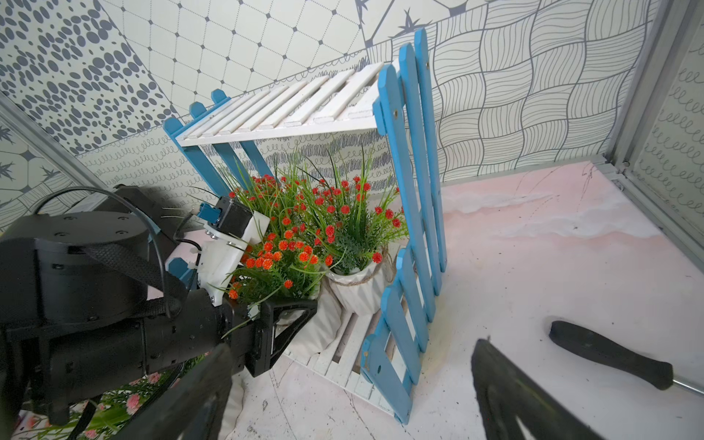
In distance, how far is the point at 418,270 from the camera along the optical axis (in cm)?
25.6

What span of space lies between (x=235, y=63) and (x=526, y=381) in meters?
0.539

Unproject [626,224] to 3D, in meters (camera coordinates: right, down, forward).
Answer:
(0.383, 0.011, 0.339)

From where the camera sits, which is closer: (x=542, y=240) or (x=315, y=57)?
(x=542, y=240)

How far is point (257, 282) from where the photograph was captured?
0.250m

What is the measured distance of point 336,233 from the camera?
28.8 cm

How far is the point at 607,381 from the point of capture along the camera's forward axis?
0.791 feet

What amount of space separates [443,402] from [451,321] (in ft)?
0.290

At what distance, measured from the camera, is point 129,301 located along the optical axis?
0.169m

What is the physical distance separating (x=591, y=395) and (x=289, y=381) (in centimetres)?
33.4

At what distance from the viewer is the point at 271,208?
34.4 cm

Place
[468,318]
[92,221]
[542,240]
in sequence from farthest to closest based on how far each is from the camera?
1. [542,240]
2. [468,318]
3. [92,221]

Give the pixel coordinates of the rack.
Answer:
[290, 110]

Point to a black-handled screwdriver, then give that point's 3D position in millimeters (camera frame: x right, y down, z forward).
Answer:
(609, 358), at (255, 130, 240)

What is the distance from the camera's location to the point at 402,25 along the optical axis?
1.229 feet

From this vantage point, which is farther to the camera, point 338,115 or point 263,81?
point 263,81

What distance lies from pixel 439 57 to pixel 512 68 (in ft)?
0.383

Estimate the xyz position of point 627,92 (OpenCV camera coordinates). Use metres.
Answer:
(0.445, -0.184, 0.392)

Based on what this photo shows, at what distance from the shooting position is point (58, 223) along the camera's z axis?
0.529 feet
